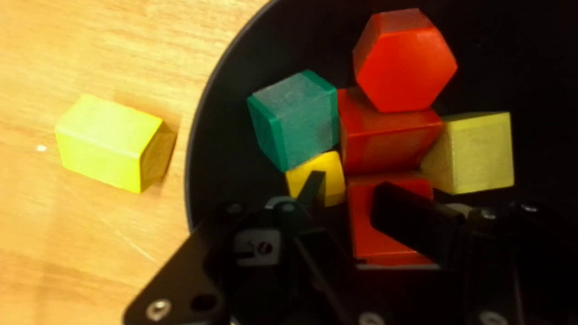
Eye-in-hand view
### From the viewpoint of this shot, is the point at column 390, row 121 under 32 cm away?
yes

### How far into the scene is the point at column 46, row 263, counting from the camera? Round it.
21 cm

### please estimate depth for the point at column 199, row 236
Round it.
11 cm

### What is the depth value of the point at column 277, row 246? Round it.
11 cm

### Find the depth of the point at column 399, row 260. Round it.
16 cm

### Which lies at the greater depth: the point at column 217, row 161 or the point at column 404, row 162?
the point at column 404, row 162

